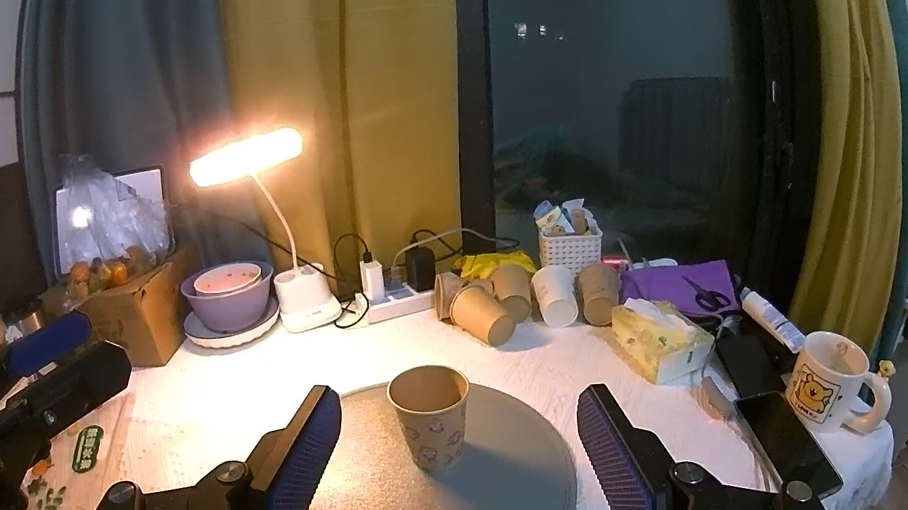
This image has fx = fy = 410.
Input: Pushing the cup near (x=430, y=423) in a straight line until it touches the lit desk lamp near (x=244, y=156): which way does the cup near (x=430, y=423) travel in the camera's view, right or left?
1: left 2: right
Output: 1
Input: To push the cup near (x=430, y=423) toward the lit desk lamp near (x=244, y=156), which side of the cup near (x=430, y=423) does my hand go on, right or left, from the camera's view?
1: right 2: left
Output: 1
